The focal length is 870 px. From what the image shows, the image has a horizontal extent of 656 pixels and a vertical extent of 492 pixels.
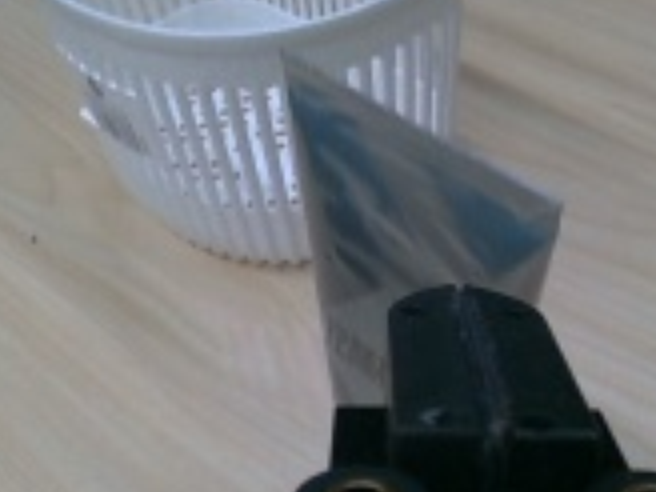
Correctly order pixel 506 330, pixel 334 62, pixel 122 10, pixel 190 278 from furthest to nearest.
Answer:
pixel 122 10 → pixel 190 278 → pixel 334 62 → pixel 506 330

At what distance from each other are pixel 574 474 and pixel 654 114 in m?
0.315

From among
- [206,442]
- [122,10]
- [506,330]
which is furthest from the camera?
[122,10]

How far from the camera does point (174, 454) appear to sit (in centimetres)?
27.0

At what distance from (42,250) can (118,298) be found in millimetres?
44

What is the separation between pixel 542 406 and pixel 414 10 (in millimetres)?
194

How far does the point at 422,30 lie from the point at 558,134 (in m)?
0.116

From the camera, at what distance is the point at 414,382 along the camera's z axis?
86 millimetres

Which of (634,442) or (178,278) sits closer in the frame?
(634,442)

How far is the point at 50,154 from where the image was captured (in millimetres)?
381

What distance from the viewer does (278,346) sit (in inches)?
11.62

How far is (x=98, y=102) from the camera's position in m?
0.293

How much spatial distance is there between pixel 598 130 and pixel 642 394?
130 millimetres

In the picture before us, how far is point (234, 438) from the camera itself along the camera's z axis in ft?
0.890

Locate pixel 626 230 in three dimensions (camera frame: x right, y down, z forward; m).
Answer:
(0.110, -0.006, 0.315)

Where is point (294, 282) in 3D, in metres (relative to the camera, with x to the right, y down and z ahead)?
(-0.012, 0.013, 0.314)

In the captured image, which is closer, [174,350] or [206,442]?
[206,442]

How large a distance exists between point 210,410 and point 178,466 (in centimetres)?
2.2

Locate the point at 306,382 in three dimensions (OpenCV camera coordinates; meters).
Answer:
(-0.007, 0.045, 0.283)

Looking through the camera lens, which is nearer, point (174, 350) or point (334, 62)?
point (334, 62)

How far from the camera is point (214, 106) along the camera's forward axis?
26.2 centimetres

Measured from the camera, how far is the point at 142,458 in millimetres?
271

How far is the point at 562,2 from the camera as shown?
0.424 m
